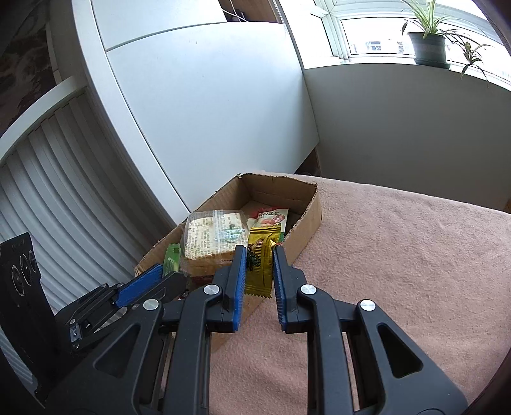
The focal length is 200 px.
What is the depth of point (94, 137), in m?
0.292
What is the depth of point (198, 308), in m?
0.066
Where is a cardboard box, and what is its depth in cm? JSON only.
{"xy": [249, 192], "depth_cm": 37.5}
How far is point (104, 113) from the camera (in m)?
0.211
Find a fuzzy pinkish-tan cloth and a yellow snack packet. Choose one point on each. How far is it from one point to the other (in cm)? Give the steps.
Fuzzy pinkish-tan cloth: at (408, 248), depth ≈ 19.5 cm
Yellow snack packet: at (261, 238), depth ≈ 12.5 cm
Gap in the image plane ≈ 19.9 cm
Depth gap = 19.5 - 12.5 = 7.0 cm
Straight-line distance = √(gap in the image plane² + depth gap²) = √(19.9² + 7.0²) = 21.1 cm
